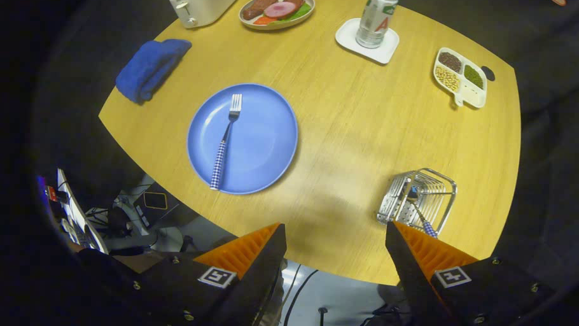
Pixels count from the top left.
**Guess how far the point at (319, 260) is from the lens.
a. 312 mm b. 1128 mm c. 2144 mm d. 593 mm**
a.

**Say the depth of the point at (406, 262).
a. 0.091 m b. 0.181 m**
a.

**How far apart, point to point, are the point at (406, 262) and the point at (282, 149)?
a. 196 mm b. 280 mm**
b.

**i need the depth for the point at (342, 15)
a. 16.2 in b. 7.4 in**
a.

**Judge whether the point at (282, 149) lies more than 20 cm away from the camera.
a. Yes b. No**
a.

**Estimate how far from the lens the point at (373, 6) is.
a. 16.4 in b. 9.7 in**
b.

